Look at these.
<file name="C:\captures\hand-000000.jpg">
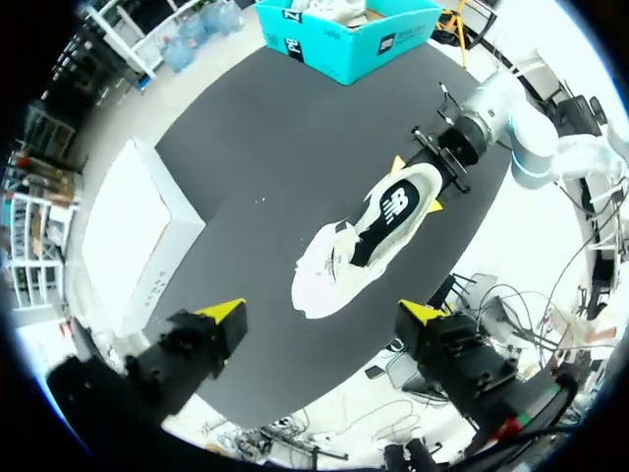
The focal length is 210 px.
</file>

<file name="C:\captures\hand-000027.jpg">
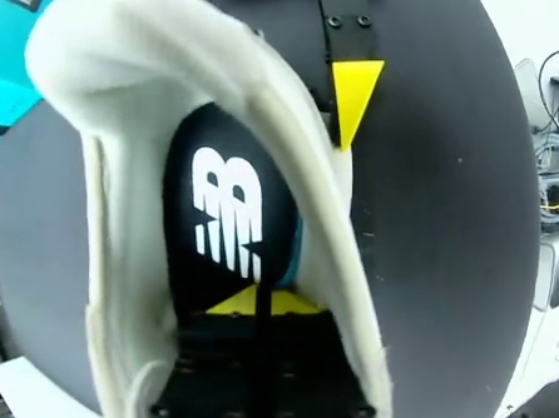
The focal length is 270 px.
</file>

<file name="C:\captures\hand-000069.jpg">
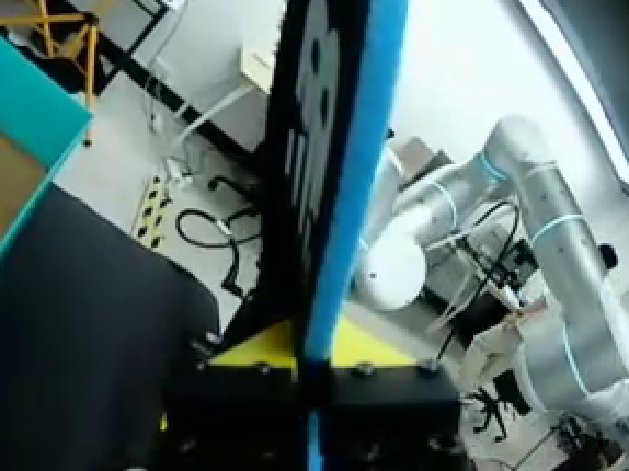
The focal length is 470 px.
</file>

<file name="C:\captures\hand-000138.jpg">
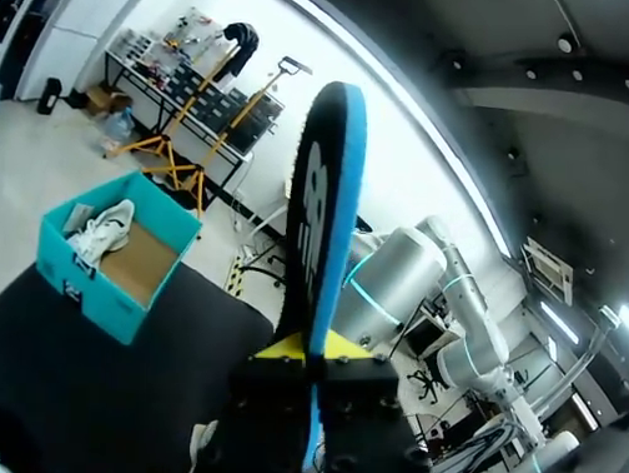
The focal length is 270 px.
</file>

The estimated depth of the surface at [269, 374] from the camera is 3 inches.
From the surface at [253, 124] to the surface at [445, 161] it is 111 inches.
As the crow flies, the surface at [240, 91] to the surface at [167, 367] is 115 inches.
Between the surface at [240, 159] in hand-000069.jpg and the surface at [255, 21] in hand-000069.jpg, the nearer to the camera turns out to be the surface at [255, 21] in hand-000069.jpg.
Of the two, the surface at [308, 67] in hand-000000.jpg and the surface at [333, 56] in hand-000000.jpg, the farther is the surface at [308, 67] in hand-000000.jpg.
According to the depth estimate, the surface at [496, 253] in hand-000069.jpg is 183 inches from the camera.
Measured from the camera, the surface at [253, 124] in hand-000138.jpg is 103 inches away.
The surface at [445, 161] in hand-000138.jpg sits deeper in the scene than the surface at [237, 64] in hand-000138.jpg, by 55 inches.
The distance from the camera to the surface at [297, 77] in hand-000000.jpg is 15 inches.
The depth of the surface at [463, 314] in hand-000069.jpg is 194 inches.
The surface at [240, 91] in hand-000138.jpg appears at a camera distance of 102 inches.
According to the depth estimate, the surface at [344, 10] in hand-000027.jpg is 3 inches from the camera.
